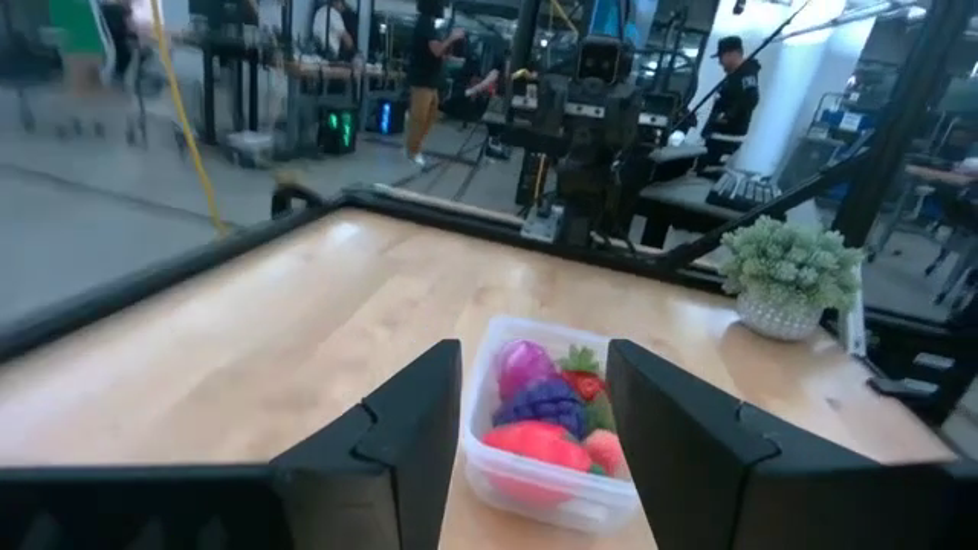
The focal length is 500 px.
Q: How far in the gripper's pointing direction does the red fruit @ x=535, y=440 lie beyond the fingertips? Round it. Tell me briefly.
A: Around 5 inches forward.
Q: In the wrist camera, up or down from the end effector centerline, how far is the red fruit @ x=535, y=440? Round it. Answer in a sentence.
A: You need 5 inches down.
